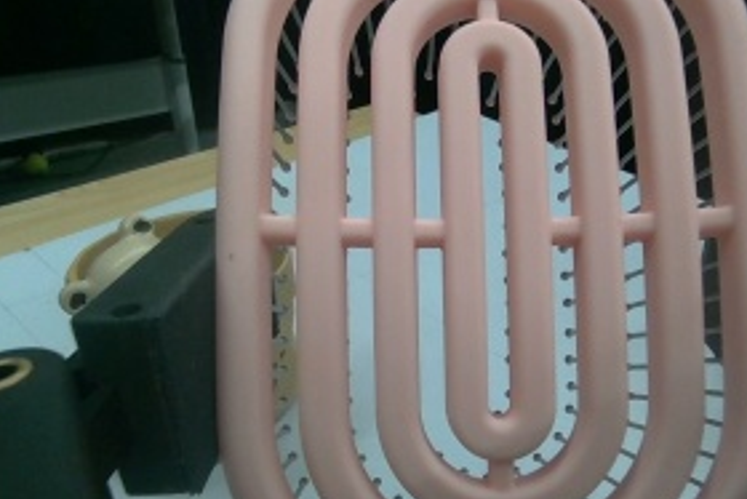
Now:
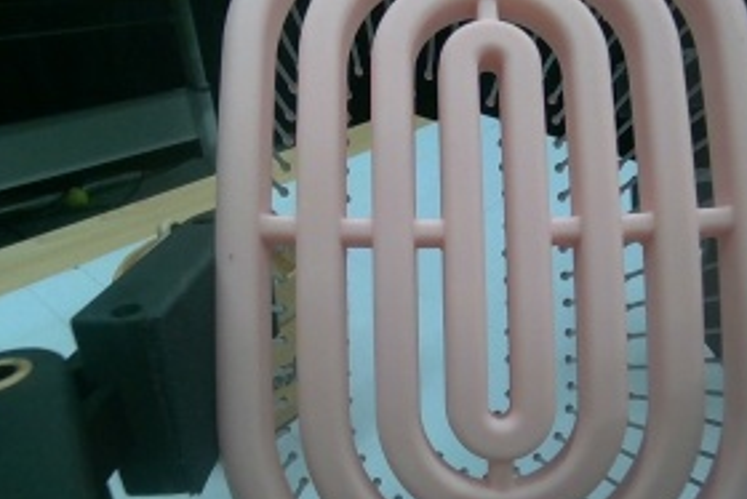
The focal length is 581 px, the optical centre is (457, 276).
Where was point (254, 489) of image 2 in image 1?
moved
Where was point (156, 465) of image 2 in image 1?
on the gripper
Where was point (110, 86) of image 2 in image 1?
[78, 50]
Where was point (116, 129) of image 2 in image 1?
[82, 95]
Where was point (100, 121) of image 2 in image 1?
[65, 85]
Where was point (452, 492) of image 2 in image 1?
moved
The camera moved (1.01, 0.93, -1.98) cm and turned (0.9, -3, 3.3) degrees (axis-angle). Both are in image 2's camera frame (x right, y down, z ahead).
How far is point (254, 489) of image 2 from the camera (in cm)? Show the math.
In image 1: it moved, so can't triangulate
Depth by eye ≈ 7.3 cm
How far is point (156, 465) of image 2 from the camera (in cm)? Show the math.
In image 1: it moves with the camera, so can't triangulate
Depth by eye ≈ 6.8 cm
